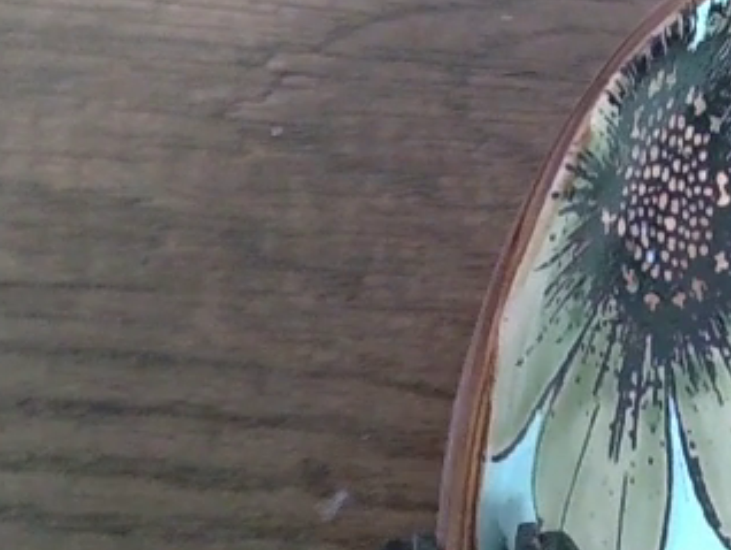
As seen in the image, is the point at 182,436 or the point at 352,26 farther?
the point at 352,26

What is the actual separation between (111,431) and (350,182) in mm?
57

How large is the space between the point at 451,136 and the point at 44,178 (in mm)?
71

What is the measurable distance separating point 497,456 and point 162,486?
0.068 metres

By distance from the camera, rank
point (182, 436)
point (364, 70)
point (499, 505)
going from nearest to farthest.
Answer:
point (499, 505) → point (182, 436) → point (364, 70)

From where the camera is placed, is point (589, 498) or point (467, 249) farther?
point (467, 249)

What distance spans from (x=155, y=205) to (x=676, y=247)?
0.085 m

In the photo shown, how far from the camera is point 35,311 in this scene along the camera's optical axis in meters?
0.147

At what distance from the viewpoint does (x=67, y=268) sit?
0.492ft

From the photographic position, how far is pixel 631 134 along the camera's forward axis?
0.127 metres

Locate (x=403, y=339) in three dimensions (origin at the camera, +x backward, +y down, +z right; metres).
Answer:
(-0.157, 0.011, 0.007)

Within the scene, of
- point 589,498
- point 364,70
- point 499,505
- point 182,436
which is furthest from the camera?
point 364,70

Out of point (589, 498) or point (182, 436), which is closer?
point (589, 498)

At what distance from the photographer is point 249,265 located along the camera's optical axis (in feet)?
0.510

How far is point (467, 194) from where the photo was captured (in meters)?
0.166

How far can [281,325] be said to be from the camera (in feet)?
0.506

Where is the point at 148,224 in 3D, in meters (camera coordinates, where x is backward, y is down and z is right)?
(-0.154, -0.008, -0.035)

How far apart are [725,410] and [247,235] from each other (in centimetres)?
8.3

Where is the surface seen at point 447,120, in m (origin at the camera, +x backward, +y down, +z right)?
(-0.169, -0.029, 0.016)

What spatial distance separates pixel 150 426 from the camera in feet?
0.480

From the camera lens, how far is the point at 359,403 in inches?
6.04

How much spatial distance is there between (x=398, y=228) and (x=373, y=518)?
0.050m

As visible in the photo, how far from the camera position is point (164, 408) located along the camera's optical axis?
0.147 m
